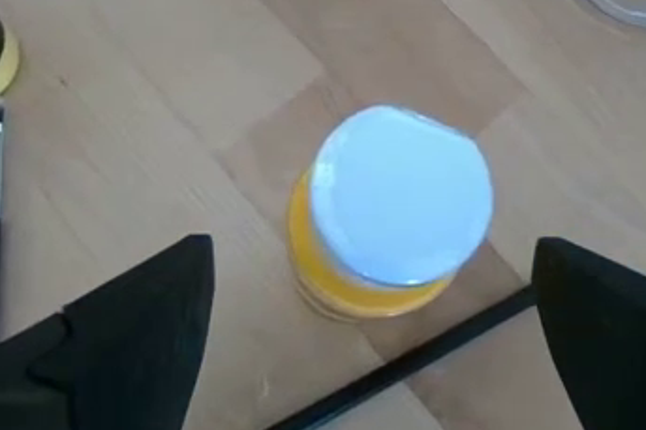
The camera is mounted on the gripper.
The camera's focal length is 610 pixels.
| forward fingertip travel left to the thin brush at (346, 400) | 38 millimeters |
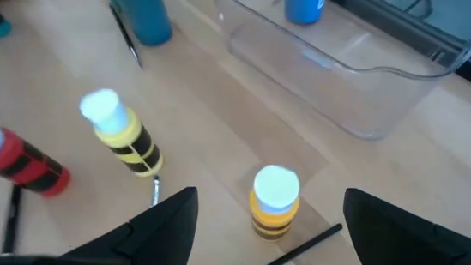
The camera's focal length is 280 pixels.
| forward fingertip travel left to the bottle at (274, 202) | 42 millimeters |
